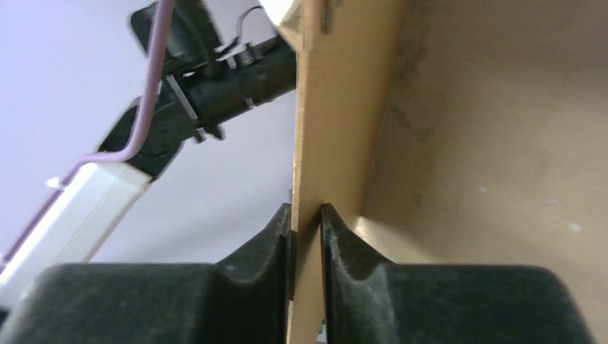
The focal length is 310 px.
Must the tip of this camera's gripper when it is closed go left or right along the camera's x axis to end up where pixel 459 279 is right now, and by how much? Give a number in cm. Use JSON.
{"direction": "right", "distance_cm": 1.8}

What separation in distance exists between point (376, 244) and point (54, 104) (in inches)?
21.63

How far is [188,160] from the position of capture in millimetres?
615

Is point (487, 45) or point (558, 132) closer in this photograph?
point (558, 132)

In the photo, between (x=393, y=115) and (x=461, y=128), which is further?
(x=393, y=115)

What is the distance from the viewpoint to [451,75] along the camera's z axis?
281mm

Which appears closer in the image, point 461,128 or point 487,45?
point 487,45

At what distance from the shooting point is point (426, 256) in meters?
0.342

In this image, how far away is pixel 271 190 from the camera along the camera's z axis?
71.6 cm

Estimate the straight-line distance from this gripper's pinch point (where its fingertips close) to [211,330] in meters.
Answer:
0.114

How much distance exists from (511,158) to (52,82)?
24.50 inches

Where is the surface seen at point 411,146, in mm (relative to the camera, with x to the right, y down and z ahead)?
(112, -34, 342)

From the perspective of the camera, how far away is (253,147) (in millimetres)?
653

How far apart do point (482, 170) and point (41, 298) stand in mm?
290

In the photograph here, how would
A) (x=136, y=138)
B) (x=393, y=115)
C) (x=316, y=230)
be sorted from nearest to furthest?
(x=316, y=230), (x=136, y=138), (x=393, y=115)

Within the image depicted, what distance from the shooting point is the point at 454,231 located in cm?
29.9

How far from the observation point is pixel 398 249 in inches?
15.26

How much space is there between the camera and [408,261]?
37.2cm

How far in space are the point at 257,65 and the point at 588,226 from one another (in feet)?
0.937

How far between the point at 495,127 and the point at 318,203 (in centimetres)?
18.7

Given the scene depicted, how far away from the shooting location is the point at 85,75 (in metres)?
0.492

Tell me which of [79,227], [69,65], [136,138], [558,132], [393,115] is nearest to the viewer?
[558,132]

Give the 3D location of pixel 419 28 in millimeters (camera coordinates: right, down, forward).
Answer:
(110, -150, 310)

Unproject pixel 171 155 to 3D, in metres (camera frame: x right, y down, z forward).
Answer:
(-0.134, -0.021, 0.300)

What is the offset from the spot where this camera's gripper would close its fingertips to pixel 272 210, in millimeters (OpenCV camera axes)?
(-88, 63, 592)

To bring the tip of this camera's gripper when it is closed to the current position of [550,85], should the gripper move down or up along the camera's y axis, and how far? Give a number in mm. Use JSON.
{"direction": "up", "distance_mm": 77}

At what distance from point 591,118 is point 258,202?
0.612m
